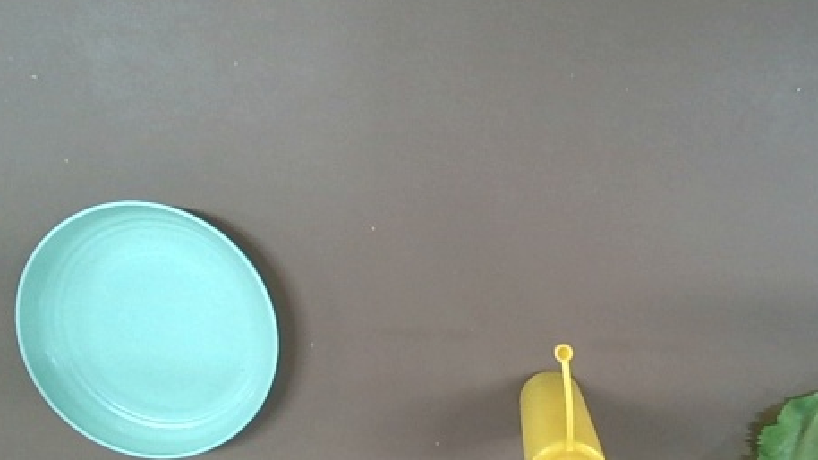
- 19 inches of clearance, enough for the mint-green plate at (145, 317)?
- yes
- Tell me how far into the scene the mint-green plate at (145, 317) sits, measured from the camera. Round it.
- 21 inches
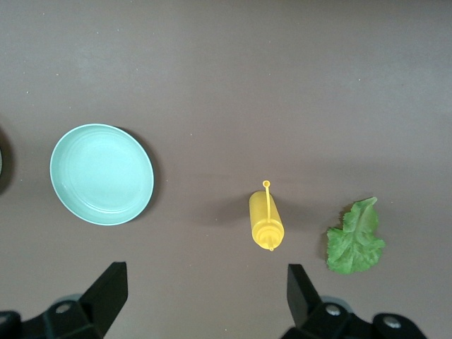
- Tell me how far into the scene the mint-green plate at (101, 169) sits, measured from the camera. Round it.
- 21 inches
